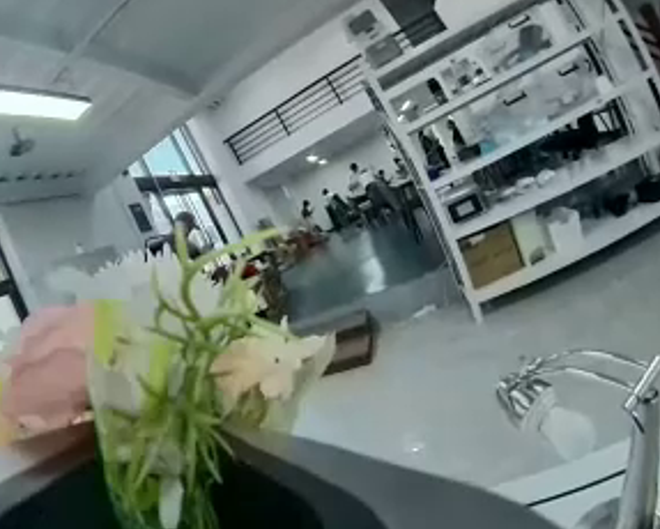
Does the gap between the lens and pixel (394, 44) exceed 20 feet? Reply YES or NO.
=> NO
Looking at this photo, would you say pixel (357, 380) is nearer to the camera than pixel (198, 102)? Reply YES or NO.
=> YES
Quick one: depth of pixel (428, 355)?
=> 8.3 feet
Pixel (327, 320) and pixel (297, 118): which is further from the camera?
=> pixel (297, 118)
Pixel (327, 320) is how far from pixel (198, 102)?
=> 7.9 feet
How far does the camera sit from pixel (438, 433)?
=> 5.8 feet
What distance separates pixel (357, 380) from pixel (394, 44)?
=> 8.0 feet
